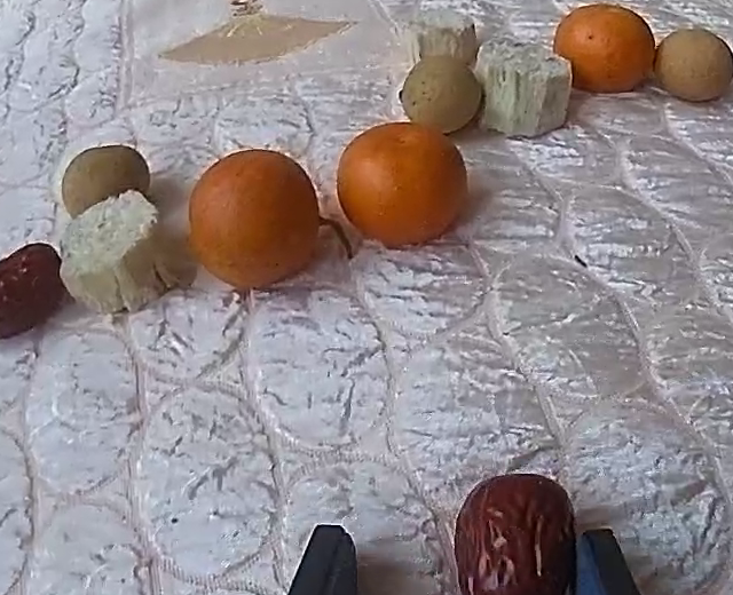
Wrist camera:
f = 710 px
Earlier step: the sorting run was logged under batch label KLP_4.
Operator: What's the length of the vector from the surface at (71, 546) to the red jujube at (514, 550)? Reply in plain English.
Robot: About 3.5 inches.
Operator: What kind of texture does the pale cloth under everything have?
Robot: Quilted and wrinkled, with curved stitching
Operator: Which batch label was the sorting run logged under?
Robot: KLP_4
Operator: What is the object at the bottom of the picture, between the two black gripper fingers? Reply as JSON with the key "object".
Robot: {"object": "dried red jujube"}
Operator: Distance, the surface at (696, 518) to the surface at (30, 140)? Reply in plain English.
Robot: Approximately 9.3 inches.
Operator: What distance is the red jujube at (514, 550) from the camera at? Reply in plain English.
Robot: Somewhere near 4.2 inches.
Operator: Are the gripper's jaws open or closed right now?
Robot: Open
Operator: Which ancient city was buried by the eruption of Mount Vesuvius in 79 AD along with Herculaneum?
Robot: Pompeii
